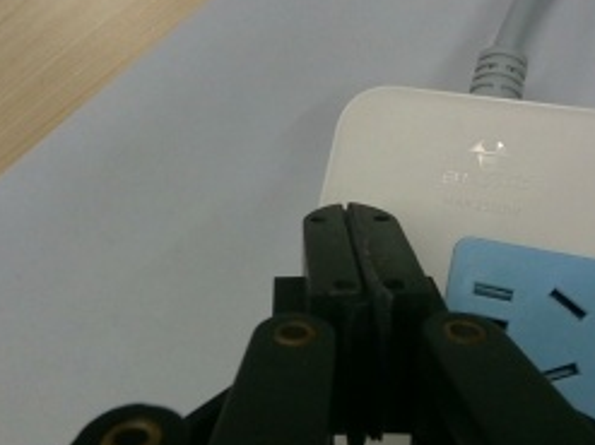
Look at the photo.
Is the camera closer to the point at x=254, y=369 than to the point at x=203, y=126? Return JSON.

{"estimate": true}

Is the camera closer to the point at x=526, y=198 than to the point at x=3, y=287? Return JSON.

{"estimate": true}

Is the camera closer to the point at x=446, y=405 than to the point at x=73, y=196? Return JSON.

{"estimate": true}

Give me the range from the camera to the point at x=109, y=159. Measure in millimetres. Return JSON.

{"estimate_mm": 174}

Not the pixel distance, the real one: how far is the point at x=3, y=287 from the point at x=446, y=405, in millimetres? Return JSON.

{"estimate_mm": 157}

I'd like to know the distance between the point at x=109, y=159 and the point at x=254, y=369. Measure in millimetres. Return JSON.

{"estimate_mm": 129}

Please determine how far apart the point at x=203, y=126 and the point at x=73, y=196 are. Measure in millimetres. Return JSON.

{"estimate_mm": 50}

